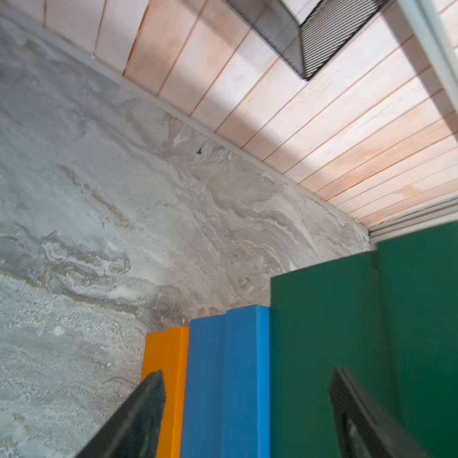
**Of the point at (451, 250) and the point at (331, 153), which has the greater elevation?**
point at (451, 250)

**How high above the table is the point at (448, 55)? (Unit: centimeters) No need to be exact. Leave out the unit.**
37

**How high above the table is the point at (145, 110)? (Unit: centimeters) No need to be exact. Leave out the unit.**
0

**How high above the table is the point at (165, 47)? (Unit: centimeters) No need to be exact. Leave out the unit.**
8

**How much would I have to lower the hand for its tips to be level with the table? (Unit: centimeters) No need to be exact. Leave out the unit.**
30

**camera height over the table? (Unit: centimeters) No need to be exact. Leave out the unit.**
39

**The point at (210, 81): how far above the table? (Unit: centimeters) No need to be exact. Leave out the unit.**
7

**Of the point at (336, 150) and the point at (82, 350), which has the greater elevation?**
point at (336, 150)

